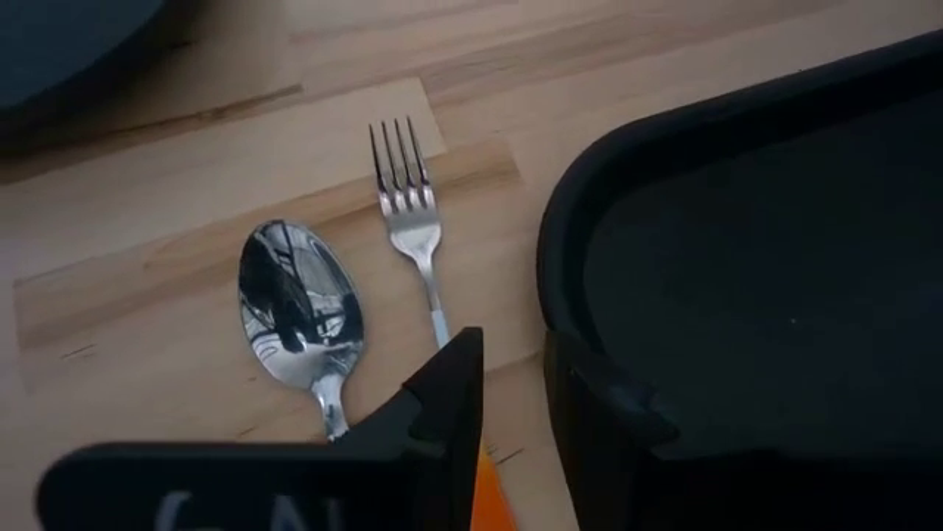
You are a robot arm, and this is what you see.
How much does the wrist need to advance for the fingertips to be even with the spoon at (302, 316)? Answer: The spoon at (302, 316) is 5.6 cm ahead.
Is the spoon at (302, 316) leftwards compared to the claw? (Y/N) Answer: Y.
